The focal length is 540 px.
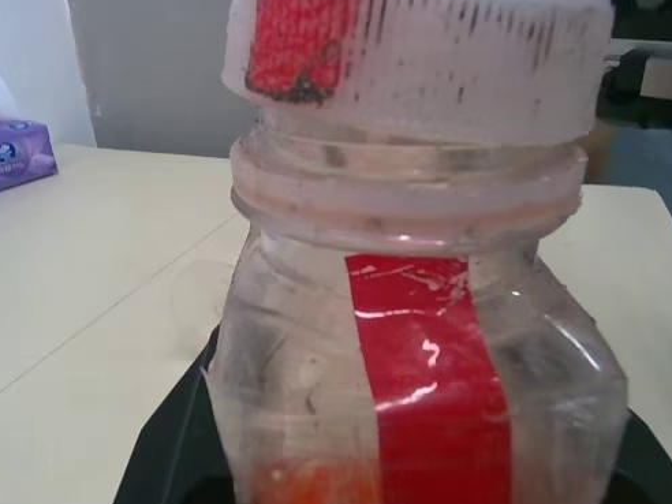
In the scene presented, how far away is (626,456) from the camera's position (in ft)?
0.21

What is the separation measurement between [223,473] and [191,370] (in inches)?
0.72

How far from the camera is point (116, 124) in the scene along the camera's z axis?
820 millimetres

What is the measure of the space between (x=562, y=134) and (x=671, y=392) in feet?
0.93

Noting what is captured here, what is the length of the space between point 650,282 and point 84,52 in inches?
31.07

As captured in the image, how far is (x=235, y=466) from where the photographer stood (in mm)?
61

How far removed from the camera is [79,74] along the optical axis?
80.5 centimetres

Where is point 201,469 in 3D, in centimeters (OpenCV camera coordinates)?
(-1.5, 2.4, 5.9)

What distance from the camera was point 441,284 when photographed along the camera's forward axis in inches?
2.48

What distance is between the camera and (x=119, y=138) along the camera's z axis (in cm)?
82.7

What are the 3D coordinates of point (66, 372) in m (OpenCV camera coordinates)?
(-0.156, 0.070, 0.306)

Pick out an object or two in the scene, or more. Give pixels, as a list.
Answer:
- bottle (415, 385)

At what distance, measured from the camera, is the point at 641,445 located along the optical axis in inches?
2.59

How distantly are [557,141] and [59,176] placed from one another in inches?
26.73

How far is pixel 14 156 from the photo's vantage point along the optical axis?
593 mm
